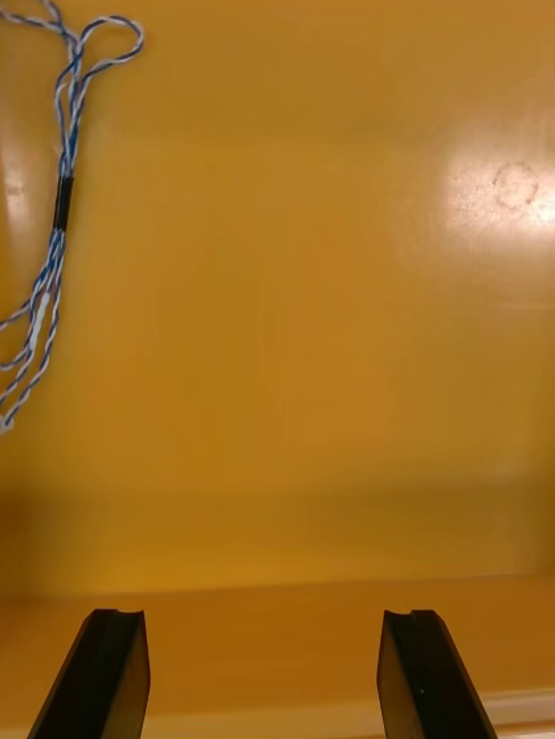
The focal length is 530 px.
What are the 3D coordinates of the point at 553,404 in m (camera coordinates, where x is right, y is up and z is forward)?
(0.129, -0.016, 0.246)

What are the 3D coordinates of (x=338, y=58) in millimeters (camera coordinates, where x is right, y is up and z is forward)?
(24, 121, 203)

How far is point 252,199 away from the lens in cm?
20.8

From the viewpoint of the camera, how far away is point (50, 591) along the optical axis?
22.8cm

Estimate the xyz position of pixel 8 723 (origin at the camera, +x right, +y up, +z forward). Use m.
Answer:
(-0.091, -0.120, 0.172)

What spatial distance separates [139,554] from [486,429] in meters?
0.17

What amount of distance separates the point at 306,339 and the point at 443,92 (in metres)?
0.11

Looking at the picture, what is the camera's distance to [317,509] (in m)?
0.24

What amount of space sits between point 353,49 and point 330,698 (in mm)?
245

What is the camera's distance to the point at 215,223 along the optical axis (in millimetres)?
208

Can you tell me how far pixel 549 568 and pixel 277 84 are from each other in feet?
0.85

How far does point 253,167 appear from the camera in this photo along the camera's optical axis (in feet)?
0.68

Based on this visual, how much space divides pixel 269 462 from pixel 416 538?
0.08 m

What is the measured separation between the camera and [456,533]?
25.2 cm

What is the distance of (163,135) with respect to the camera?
199 millimetres

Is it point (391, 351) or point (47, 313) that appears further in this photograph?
point (391, 351)

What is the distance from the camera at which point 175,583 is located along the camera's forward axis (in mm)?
236

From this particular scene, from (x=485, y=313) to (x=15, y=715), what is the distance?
23.8cm

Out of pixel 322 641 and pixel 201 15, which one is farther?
pixel 322 641

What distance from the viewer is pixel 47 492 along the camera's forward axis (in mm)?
219
